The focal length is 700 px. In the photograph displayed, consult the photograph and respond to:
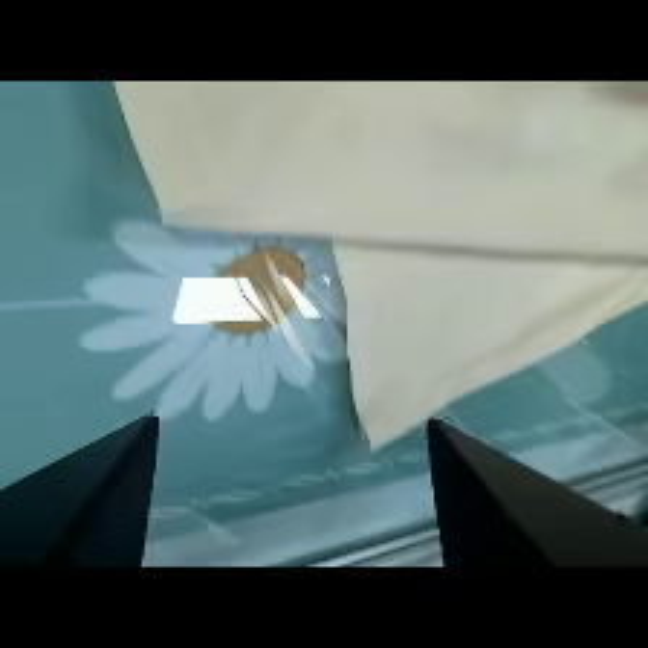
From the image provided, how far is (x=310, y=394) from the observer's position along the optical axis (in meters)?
0.305

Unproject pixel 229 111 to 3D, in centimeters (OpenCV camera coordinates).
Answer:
(-2.1, -6.7, 20.6)

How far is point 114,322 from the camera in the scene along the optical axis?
0.759ft

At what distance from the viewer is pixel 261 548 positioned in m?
0.362

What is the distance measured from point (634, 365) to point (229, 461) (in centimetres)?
28.6

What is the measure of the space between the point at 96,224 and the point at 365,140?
9.4cm

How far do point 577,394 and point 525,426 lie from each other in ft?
0.133

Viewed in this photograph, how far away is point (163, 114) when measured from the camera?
197 millimetres

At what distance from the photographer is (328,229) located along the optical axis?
0.826 feet

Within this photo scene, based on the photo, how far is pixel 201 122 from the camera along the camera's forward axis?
0.204 metres

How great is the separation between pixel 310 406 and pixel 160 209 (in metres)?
0.128

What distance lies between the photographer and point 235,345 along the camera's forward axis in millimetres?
265

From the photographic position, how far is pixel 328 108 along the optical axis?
0.727 feet

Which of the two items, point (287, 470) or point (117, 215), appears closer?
point (117, 215)

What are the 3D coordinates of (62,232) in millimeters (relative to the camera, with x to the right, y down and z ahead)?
(-70, -30, 204)

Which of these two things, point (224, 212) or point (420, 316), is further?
point (420, 316)

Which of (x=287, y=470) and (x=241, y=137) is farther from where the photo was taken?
(x=287, y=470)

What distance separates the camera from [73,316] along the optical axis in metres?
0.223

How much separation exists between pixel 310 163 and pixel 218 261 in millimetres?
45

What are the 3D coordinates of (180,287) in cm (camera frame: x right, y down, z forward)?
(-4.1, -1.6, 23.6)

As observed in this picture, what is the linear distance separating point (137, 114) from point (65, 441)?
123mm
